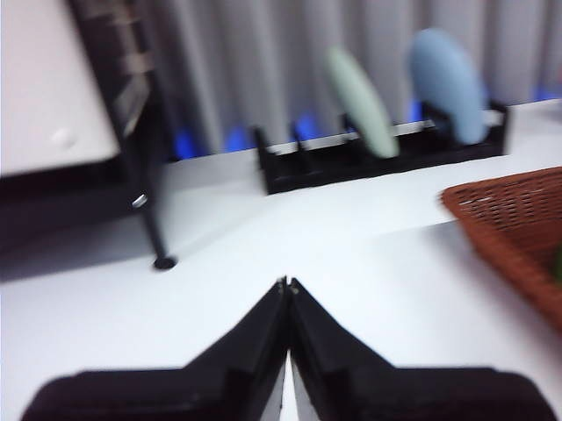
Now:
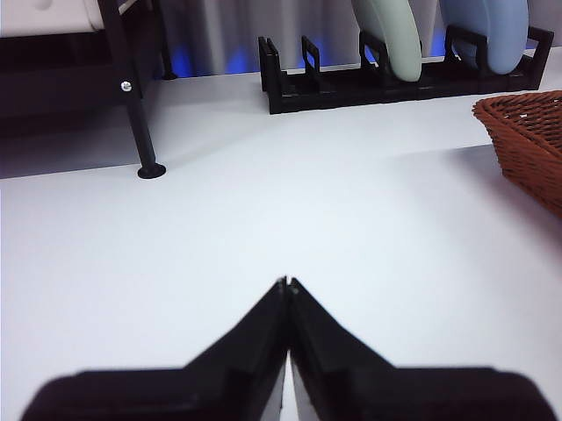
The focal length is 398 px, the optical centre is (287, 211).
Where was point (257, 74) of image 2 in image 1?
[254, 151]
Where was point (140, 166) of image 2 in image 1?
[153, 260]
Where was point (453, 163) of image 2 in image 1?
[430, 240]
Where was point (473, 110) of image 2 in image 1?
[441, 198]
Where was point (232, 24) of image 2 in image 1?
[228, 108]
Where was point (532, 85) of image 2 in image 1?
[500, 152]
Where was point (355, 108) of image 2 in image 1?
[342, 184]
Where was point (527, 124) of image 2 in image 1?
[492, 206]
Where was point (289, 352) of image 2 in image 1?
on the gripper
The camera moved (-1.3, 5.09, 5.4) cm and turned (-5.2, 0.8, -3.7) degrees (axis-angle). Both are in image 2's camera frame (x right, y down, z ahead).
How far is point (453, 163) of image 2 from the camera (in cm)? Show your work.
In image 1: (430, 240)
Lens distortion: small
Corrected for the turn = (430, 240) rotated by (5.2, -0.8, 3.7) degrees = (422, 213)
Shift in y = 213 − 163 = 50 px
Pixels from centre = 213 − 211 = 2 px
Depth = (focal length × move down − pixels from centre × move ahead) / shift = (398 × 5.09 − 2 × 5.4) / 50 = (2025.82 − 10.8) / 50 = 2015.02 / 50 = 40.3 cm
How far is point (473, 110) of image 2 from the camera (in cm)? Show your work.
In image 1: (441, 198)
Lens distortion: small
Corrected for the turn = (441, 198) rotated by (5.2, -0.8, 3.7) degrees = (437, 172)
Shift in y = 172 − 110 = 62 px
Pixels from centre = 172 − 211 = -39 px
Depth = (focal length × move down − pixels from centre × move ahead) / shift = (398 × 5.09 − (-39) × 5.4) / 62 = (2025.82 − (-210.6)) / 62 = 2236.42 / 62 = 36.1 cm
